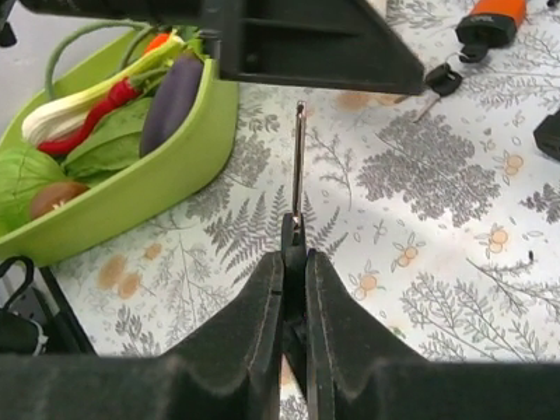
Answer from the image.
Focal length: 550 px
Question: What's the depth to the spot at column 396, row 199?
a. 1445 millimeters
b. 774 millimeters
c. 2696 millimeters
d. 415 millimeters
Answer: d

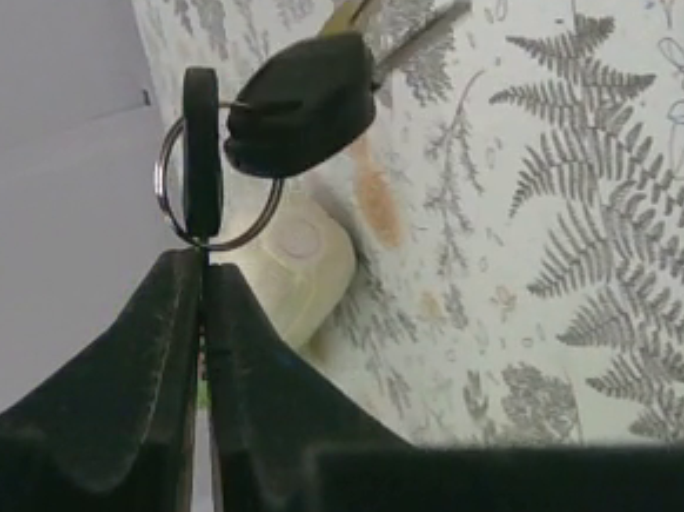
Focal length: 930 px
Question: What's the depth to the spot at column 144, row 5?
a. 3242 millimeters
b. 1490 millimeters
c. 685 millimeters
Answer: c

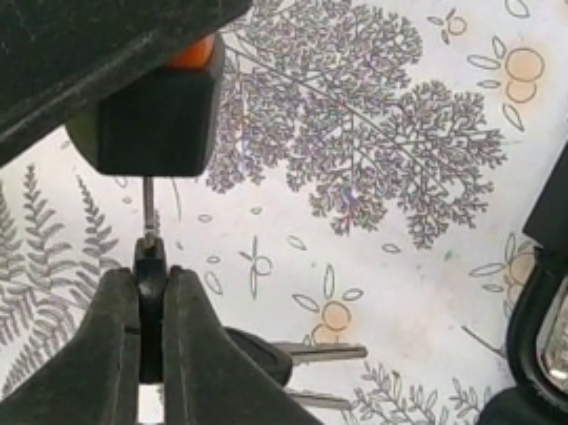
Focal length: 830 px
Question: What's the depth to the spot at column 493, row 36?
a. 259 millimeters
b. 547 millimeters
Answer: a

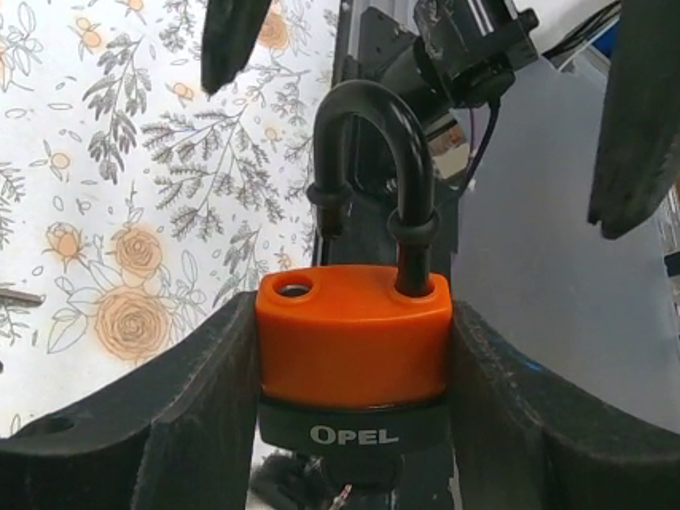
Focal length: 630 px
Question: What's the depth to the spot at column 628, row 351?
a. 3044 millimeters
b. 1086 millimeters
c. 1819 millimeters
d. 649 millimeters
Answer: d

